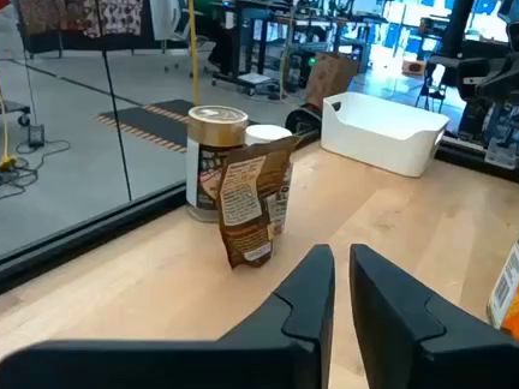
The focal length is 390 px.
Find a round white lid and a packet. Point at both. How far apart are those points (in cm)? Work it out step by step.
Round white lid: at (260, 133), depth ≈ 36.7 cm
Packet: at (257, 163), depth ≈ 32.9 cm
Gap in the image plane ≈ 3.2 cm
Depth gap = 36.7 - 32.9 = 3.8 cm
Total distance = √(gap in the image plane² + depth gap²) = √(3.2² + 3.8²) = 5.0 cm
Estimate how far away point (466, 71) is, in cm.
62.7
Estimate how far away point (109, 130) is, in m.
2.923
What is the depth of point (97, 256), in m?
0.335
